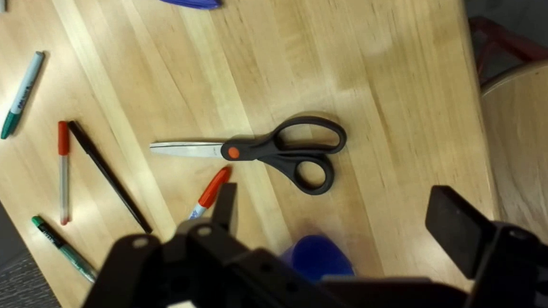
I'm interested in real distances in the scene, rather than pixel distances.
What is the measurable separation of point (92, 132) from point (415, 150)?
0.324 metres

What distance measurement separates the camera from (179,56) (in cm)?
30.9

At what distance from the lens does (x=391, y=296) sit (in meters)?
0.088

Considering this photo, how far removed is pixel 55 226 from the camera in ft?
1.512

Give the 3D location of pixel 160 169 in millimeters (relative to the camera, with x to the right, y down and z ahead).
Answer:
(-119, 16, 363)

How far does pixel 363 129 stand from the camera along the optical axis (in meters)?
0.277

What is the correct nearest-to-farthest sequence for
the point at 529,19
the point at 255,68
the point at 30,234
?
the point at 255,68
the point at 30,234
the point at 529,19

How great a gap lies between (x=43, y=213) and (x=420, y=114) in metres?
0.473

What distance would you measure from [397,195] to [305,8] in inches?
6.47

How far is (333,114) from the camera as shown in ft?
0.922

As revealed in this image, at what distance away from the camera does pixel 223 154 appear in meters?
0.315

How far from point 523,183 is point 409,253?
429 millimetres

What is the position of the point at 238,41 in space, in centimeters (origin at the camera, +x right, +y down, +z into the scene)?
(-2.9, -9.2, 28.6)

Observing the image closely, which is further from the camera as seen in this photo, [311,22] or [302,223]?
[302,223]

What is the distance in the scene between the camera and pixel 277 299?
0.258ft

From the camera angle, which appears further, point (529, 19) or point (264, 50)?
point (529, 19)

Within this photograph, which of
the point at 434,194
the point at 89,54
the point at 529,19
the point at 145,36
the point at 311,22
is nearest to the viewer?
the point at 434,194

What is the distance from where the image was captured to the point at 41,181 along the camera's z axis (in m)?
0.437

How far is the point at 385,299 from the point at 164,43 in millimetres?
289

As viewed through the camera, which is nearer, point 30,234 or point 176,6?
point 176,6

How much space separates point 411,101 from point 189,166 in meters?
0.213

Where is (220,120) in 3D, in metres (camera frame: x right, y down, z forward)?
(-0.049, -0.030, 0.318)

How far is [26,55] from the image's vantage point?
37.0 centimetres
